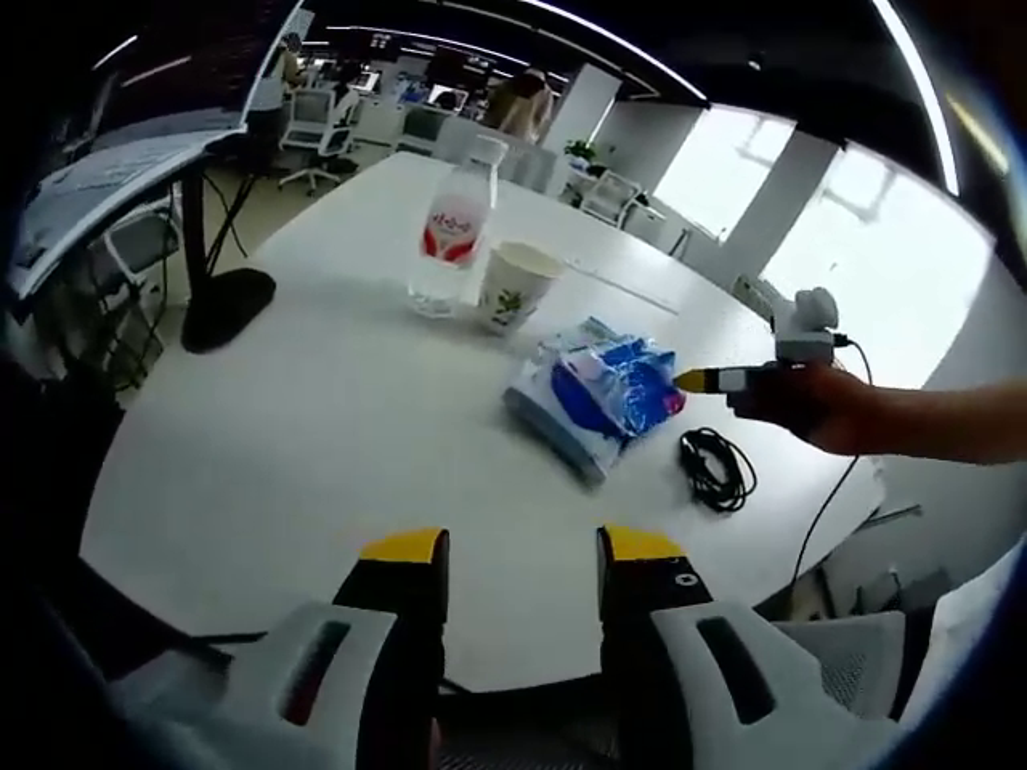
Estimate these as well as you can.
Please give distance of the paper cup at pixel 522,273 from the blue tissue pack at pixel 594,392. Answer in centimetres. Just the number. 12.0
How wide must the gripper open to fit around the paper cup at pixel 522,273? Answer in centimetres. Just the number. 5.9
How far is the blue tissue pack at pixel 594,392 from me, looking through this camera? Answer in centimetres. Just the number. 28.7
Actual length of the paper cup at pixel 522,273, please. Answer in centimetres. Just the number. 9.2
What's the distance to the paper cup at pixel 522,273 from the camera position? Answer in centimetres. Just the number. 28.6
